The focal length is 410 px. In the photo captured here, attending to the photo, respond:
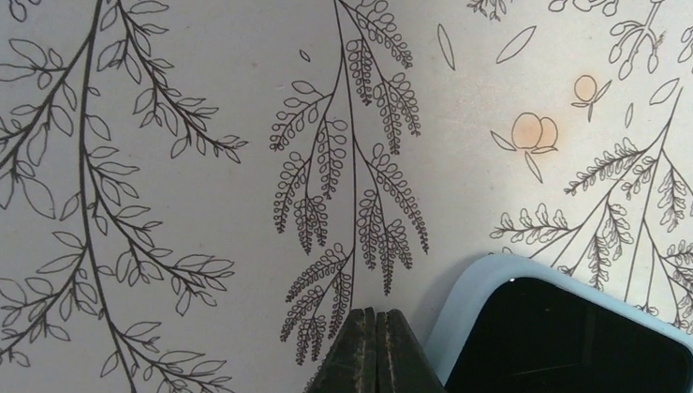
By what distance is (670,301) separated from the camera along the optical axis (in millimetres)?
115

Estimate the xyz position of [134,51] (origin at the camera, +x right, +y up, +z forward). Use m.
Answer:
(-0.042, 0.029, 0.082)

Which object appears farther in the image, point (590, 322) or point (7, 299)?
point (590, 322)

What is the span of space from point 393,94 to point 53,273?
3.17 inches

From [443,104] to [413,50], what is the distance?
14mm

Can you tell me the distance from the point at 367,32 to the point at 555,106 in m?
0.05

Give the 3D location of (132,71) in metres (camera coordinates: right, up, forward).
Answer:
(-0.043, 0.025, 0.083)

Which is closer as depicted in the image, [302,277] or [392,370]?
[392,370]

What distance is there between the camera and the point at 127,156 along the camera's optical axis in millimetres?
85

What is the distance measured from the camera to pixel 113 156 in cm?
8.4

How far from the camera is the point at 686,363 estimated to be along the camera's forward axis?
118mm

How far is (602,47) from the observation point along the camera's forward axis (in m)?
0.10

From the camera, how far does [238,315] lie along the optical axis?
0.09m

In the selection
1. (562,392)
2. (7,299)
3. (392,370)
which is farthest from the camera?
(562,392)

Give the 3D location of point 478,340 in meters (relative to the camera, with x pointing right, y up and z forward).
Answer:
(0.032, -0.035, 0.098)

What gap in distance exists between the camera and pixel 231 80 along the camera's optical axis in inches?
3.40

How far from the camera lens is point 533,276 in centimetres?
10.1

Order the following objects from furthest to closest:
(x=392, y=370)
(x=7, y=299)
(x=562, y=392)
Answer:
(x=562, y=392) → (x=7, y=299) → (x=392, y=370)

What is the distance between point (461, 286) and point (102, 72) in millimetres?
93

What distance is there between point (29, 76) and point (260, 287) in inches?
2.42

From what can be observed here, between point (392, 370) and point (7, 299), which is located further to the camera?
point (7, 299)

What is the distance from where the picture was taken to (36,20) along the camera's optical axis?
0.08m

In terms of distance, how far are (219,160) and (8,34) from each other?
0.04m
